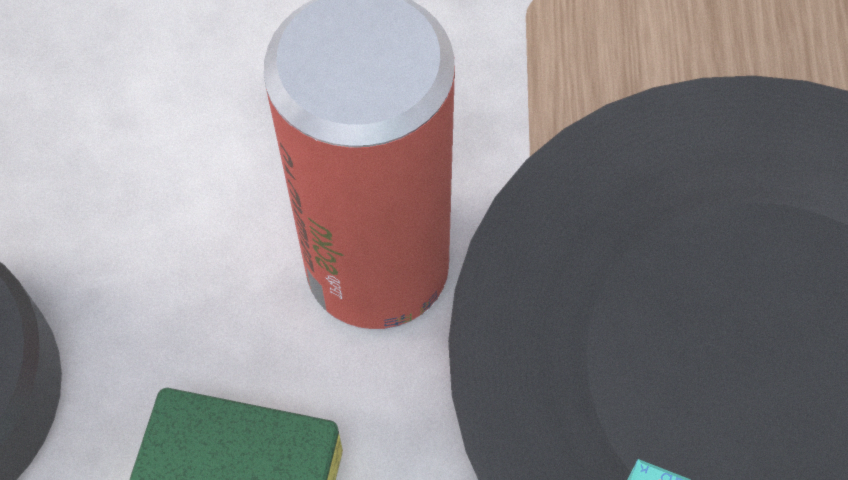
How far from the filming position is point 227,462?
38.7cm

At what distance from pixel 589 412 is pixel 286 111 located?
16.2 centimetres

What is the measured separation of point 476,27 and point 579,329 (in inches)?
5.62

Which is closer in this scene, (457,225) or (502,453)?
(502,453)

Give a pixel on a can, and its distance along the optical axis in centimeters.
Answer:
(366, 153), 32.4 centimeters

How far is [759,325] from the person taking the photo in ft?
1.42

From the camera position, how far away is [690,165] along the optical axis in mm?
456

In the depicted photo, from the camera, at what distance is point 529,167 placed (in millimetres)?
448

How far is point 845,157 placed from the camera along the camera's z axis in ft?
1.50

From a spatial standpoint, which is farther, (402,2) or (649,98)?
(649,98)

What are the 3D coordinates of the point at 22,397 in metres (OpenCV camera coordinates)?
(-0.131, 0.051, 0.392)

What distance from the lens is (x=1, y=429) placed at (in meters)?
0.39

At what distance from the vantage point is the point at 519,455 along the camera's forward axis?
0.40 metres

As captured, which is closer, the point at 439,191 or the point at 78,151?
the point at 439,191

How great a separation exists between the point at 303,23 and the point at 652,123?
0.17 metres

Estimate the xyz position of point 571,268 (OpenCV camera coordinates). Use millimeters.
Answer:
(54, 10, 438)

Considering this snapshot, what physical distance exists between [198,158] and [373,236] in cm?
13.0

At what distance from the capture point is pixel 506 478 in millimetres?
395
